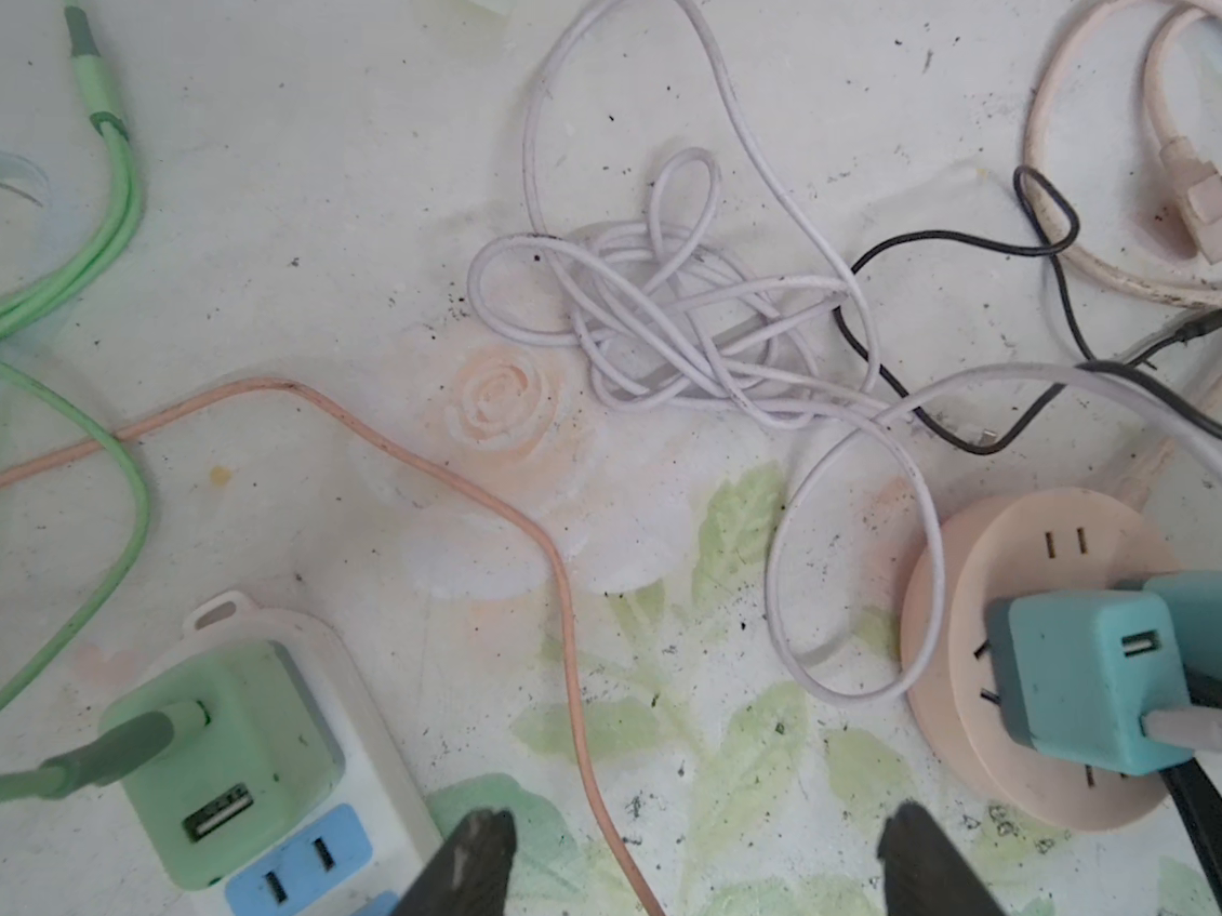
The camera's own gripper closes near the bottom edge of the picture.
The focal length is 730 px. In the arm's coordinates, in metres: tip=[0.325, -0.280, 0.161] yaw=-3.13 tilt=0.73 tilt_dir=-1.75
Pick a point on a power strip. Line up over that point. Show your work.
Power strip: at (288, 915)
Going straight down, the gripper lands at: (616, 725)
Error right in the picture ≈ -0.084 m
Error up in the picture ≈ -0.038 m
Picture right, in the arm's axes = (cos(yaw), sin(yaw)) = (cos(-3.13), sin(-3.13)) = (-1.000, -0.012)
Picture up, in the arm's axes = (-sin(yaw), cos(yaw)) = (0.012, -1.000)
Move = error right * picture right + error up * picture up = -0.084 * (-1.000, -0.012) + (-0.038) * (0.012, -1.000) = (0.084, 0.039) m
New position = tip + move = (0.325, -0.280) + (0.084, 0.039) = (0.409, -0.241) m
Distance to move = sqrt(0.084^2 + 0.039^2) = 0.093 m
Lined up to begin with (within 0.02 m)? 0.093 >= 0.02, so no
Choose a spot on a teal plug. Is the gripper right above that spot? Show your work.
Teal plug: at (1088, 667)
Going straight down, the gripper lands at: (616, 725)
Error right in the picture ≈ 0.120 m
Error up in the picture ≈ 0.018 m
Picture right, in the arm's axes = (cos(yaw), sin(yaw)) = (cos(-3.13), sin(-3.13)) = (-1.000, -0.012)
Picture up, in the arm's axes = (-sin(yaw), cos(yaw)) = (0.012, -1.000)
Move = error right * picture right + error up * picture up = 0.120 * (-1.000, -0.012) + 0.018 * (0.012, -1.000) = (-0.120, -0.019) m
New position = tip + move = (0.325, -0.280) + (-0.120, -0.019) = (0.205, -0.299) m
Distance to move = sqrt((-0.120)^2 + (-0.019)^2) = 0.121 m
Lined up (within 0.02 m)? 0.121 >= 0.02, so no
